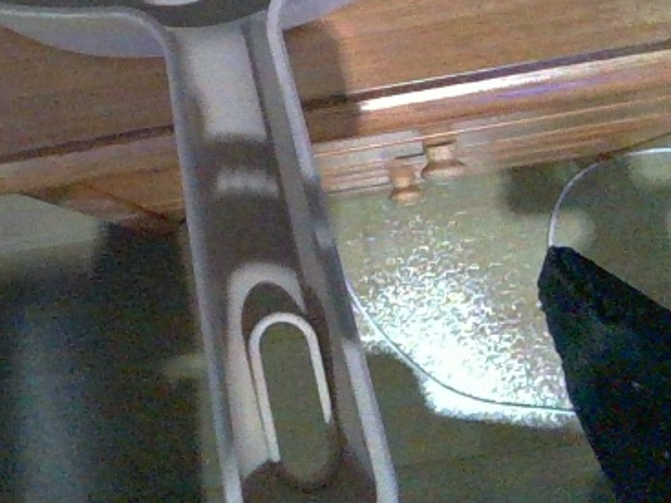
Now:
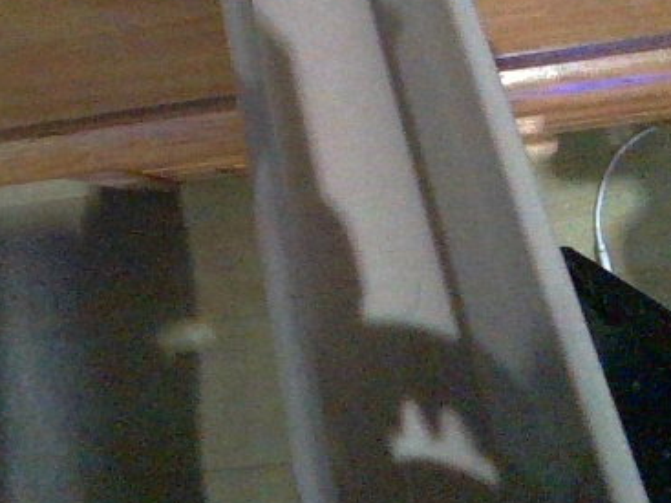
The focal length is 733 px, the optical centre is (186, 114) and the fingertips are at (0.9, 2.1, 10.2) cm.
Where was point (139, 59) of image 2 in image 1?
[128, 99]
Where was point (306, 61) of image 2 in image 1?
[213, 104]
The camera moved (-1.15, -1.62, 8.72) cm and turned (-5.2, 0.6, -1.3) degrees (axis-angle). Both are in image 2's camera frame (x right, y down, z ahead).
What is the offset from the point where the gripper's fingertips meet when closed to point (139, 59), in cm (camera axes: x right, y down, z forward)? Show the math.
Same point in image 1: (128, 99)
Lens distortion: small
Without the rotation = (128, 99) rotated by (5.2, -0.6, 1.3) degrees = (121, 31)
Disparity in y = 31 − 59 = -28 px
Pixels from centre = 31 − 114 = -83 px
Depth = (focal length × move down − pixels from centre × move ahead) / disparity = (733 × (-1.62) − (-83) × 8.72) / (-28) = (-1187.46 − (-723.76)) / (-28) = -463.7 / (-28) = 16.6 cm
Right of the camera = (x − centre x) × depth / focal length = (139 − 186) × 16.6 / 733 = -1.1 cm
Down from the camera = (y − centre y) × depth / focal length = (59 − 114) × 16.6 / 733 = -1.2 cm
From the fingertips = (right, down, depth) − fingertips = (-1.1, -1.2, 16.6) − (0.9, 2.1, 10.2) = (-2.0, -3.3, 6.4) cm
Would the fingertips close on that exact spot? no
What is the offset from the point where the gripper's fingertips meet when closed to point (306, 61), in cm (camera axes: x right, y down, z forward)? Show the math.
Same point in image 1: (213, 104)
Lens distortion: small
Without the rotation = (213, 104) rotated by (5.2, -0.6, 1.3) degrees = (206, 38)
Disparity in x = 206 − 306 = -100 px
Pixels from centre = 206 − 186 = 20 px
Depth = (focal length × move right − pixels from centre × move ahead) / disparity = (733 × (-1.15) − 20 × 8.72) / (-100) = (-842.95 − 174.4) / (-100) = -1017.35 / (-100) = 10.2 cm
Right of the camera = (x − centre x) × depth / focal length = (306 − 186) × 10.2 / 733 = 1.7 cm
Down from the camera = (y − centre y) × depth / focal length = (61 − 114) × 10.2 / 733 = -0.7 cm
From the fingertips = (right, down, depth) − fingertips = (1.7, -0.7, 10.2) − (0.9, 2.1, 10.2) = (0.8, -2.8, 0.0) cm
Would the fingertips close on that exact spot? no
